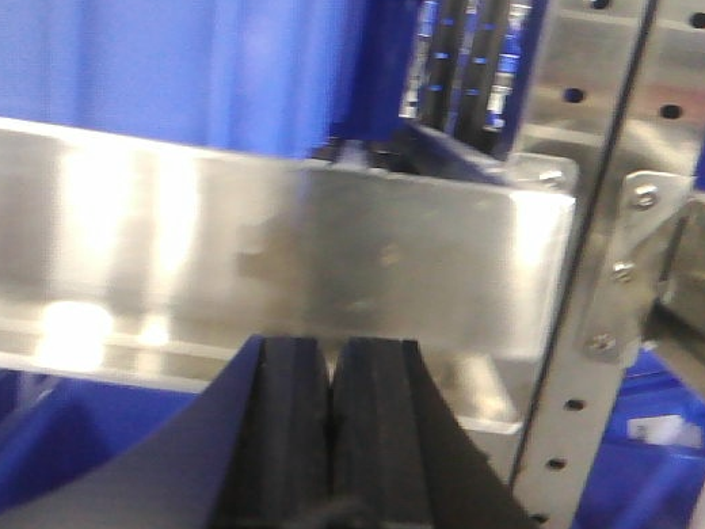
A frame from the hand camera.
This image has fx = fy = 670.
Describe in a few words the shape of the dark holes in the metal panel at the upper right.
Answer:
Small and round
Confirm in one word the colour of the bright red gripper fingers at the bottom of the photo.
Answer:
Black
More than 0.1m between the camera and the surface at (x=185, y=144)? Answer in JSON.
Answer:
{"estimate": true}
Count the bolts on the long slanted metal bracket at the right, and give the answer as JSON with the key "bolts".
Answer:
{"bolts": 3}
